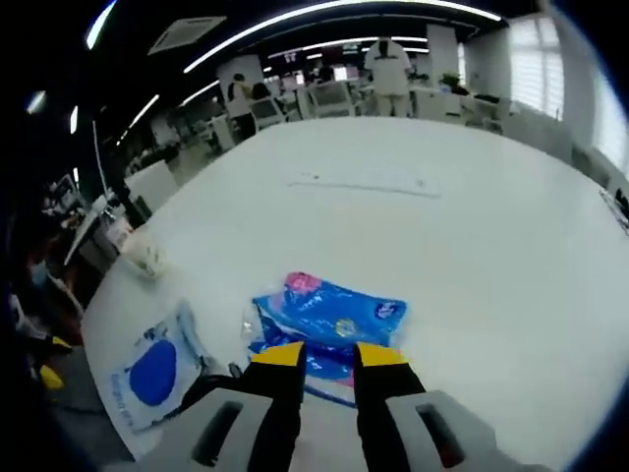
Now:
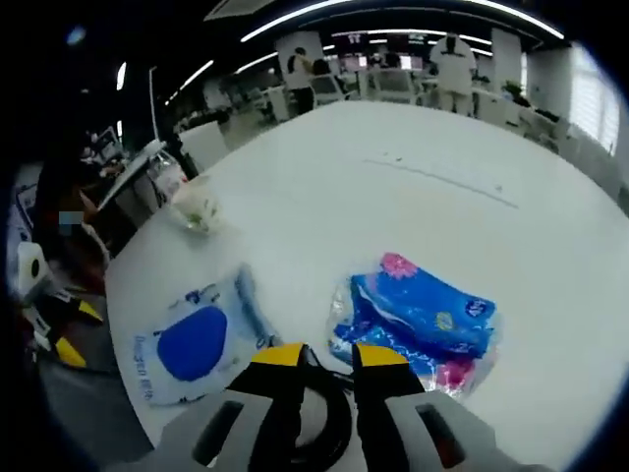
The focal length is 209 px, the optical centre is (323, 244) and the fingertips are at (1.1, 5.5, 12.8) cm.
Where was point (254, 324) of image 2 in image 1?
[191, 351]
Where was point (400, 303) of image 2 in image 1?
[301, 317]
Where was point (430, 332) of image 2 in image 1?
[328, 341]
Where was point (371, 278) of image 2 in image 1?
[275, 298]
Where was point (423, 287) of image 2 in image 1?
[326, 299]
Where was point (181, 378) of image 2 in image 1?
[150, 404]
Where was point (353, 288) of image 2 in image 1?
[258, 309]
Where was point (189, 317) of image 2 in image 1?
[148, 352]
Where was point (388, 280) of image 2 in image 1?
[292, 297]
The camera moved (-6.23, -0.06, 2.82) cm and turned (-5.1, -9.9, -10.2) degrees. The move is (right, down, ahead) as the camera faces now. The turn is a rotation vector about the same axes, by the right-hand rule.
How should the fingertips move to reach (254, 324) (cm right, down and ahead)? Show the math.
Same point in image 1: (191, 351)
Lens distortion: too large to triangulate
Estimated depth: about 16.8 cm
Right of the camera: about -6.1 cm
Down from the camera: about 7.1 cm
From the fingertips = (right, down, depth) - fingertips = (-6.1, 7.1, 16.8) - (1.1, 5.5, 12.8) = (-7.2, 1.6, 4.0) cm
Would closing now pinch that exact spot? no
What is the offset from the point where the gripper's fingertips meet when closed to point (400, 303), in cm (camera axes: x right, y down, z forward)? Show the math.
Same point in image 1: (301, 317)
Lens distortion: too large to triangulate
Estimated depth: about 16.0 cm
Right of the camera: about 6.4 cm
Down from the camera: about 4.8 cm
From the fingertips = (right, down, depth) - fingertips = (6.4, 4.8, 16.0) - (1.1, 5.5, 12.8) = (5.3, -0.7, 3.2) cm
Would closing now pinch that exact spot? no
